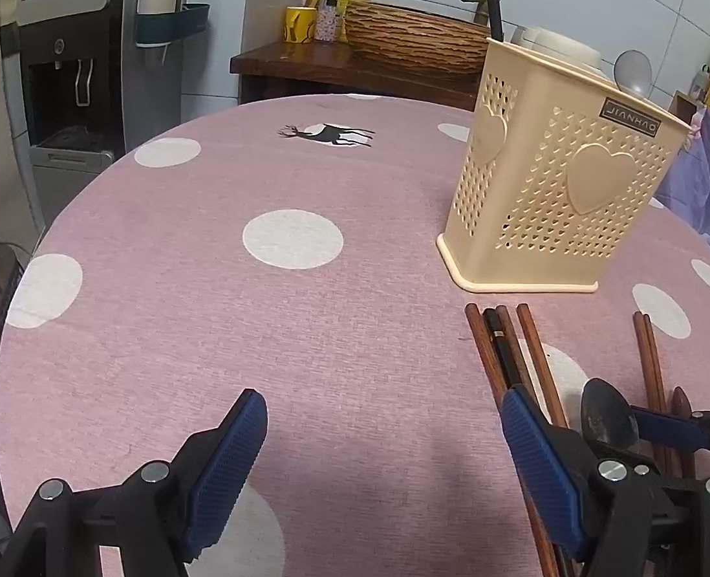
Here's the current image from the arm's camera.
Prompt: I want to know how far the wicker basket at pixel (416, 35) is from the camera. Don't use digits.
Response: Sixty-seven centimetres

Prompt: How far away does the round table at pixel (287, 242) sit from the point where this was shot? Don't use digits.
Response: Twenty-seven centimetres

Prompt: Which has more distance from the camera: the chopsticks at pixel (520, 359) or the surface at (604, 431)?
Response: The chopsticks at pixel (520, 359)

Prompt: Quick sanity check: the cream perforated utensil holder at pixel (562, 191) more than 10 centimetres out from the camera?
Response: Yes

